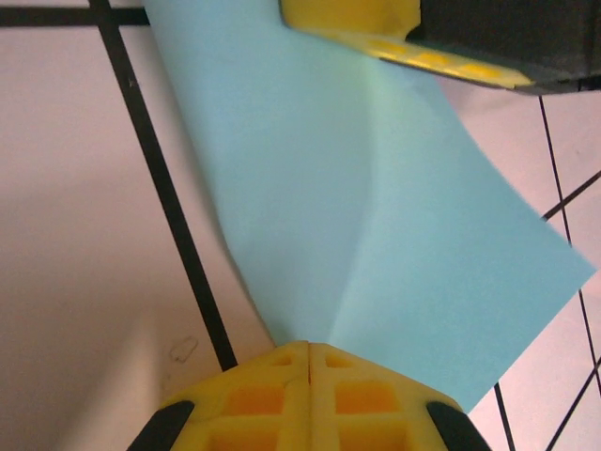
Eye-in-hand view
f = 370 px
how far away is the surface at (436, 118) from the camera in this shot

I'd say 5.3 in.

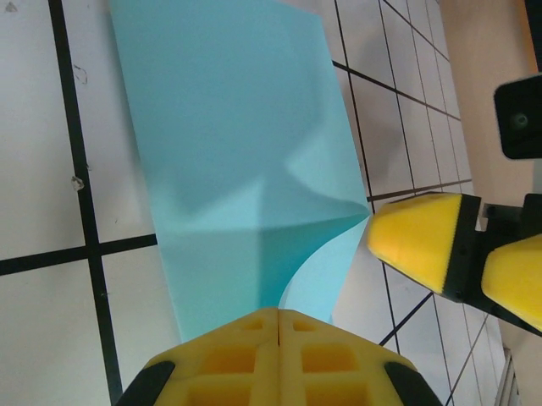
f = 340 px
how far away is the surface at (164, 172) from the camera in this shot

I'd say 4.8 in.

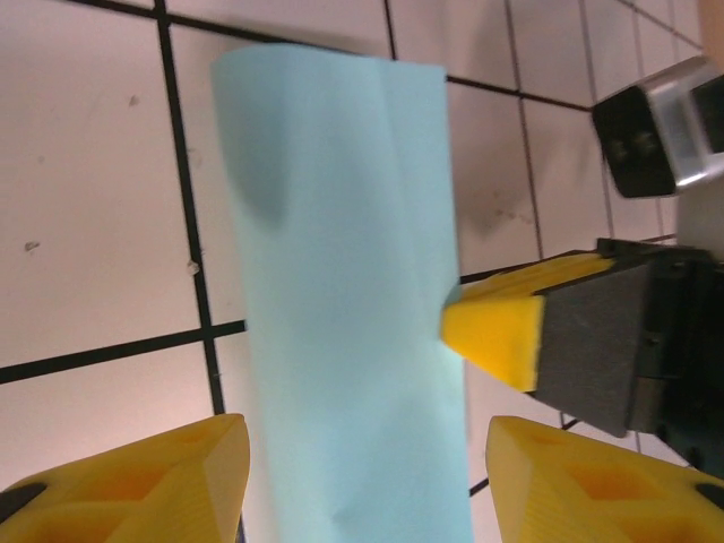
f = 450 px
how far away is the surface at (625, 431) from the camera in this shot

I'd say 5.8 in.

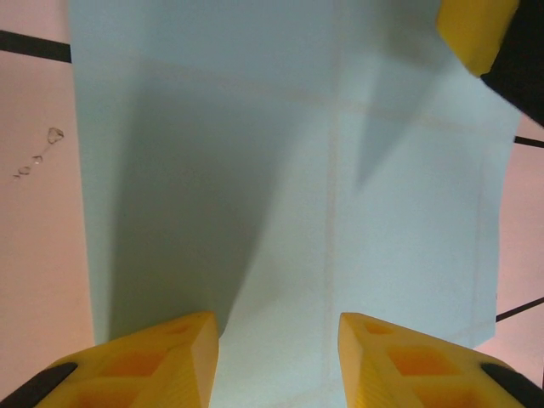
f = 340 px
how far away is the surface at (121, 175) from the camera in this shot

I'd say 3.1 in.

